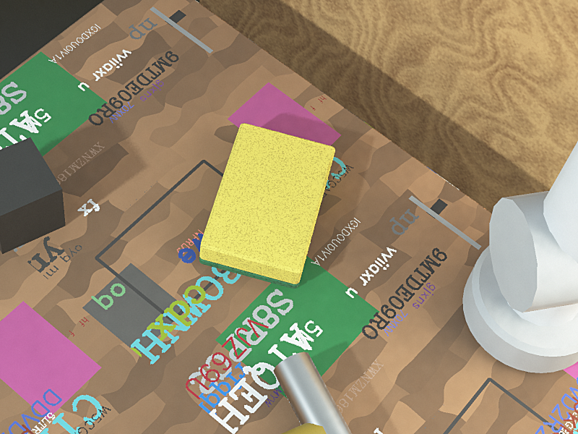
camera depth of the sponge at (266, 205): 85 centimetres
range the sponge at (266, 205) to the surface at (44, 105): 19 centimetres
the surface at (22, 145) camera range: 83 centimetres
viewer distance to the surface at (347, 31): 102 centimetres
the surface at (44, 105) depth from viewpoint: 91 centimetres
